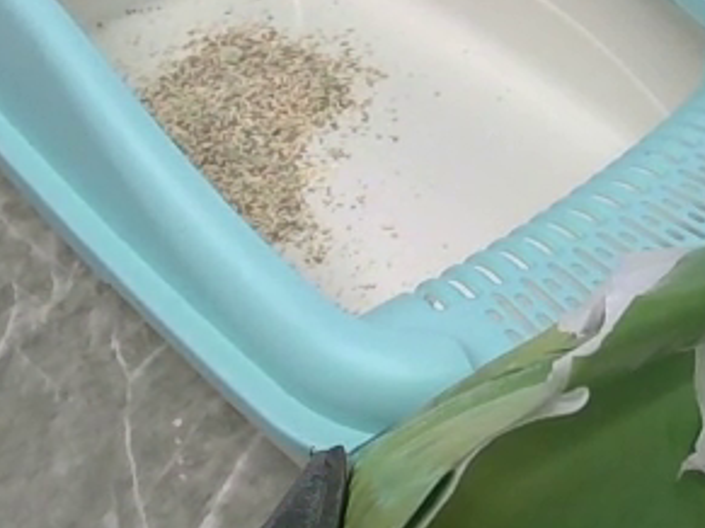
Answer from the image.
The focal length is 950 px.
For the spot at pixel column 410, row 226 and the spot at pixel column 129, row 49, which is farther from the camera? Answer: The spot at pixel column 129, row 49
Check which of the spot at pixel column 233, row 357 and the spot at pixel column 243, row 10 is farther from the camera. Answer: The spot at pixel column 243, row 10
Let me know the depth of the spot at pixel column 408, row 483. Answer in inches. Round it. Spell it out. Answer: Five inches
